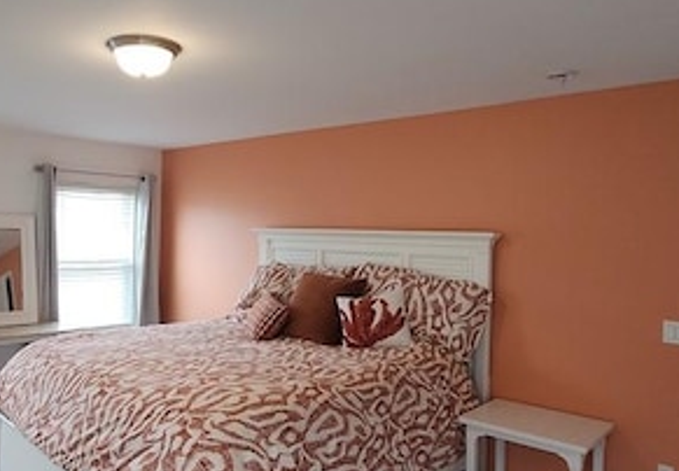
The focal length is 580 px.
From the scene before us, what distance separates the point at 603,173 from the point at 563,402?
1.28 m

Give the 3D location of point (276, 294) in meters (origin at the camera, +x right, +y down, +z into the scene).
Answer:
(-0.47, 0.42, 3.97)

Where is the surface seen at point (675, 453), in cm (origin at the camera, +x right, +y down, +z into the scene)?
(162, 109, 309)

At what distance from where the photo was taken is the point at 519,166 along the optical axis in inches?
142

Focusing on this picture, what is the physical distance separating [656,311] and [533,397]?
81 centimetres

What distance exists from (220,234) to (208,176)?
59cm

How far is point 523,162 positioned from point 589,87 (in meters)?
0.52

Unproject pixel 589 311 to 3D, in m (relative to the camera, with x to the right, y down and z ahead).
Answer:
(1.32, 0.42, 3.35)

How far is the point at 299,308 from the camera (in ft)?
12.3

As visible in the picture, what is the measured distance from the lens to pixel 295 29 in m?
2.34

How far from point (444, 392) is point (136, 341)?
5.98 ft

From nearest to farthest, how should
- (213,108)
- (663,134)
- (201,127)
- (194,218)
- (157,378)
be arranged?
(157,378)
(663,134)
(213,108)
(201,127)
(194,218)

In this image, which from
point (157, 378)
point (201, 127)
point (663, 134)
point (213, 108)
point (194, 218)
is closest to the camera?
point (157, 378)

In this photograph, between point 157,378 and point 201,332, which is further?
point 201,332

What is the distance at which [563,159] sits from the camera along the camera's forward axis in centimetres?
345

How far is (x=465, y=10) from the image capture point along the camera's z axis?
7.18 feet

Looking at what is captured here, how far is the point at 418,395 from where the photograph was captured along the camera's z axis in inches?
121

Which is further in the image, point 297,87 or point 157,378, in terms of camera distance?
point 297,87

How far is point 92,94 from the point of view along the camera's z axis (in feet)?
11.2

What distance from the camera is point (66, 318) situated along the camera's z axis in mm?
5004

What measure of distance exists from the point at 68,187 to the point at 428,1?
408 cm

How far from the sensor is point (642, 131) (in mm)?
3211

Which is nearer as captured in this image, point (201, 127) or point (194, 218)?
point (201, 127)
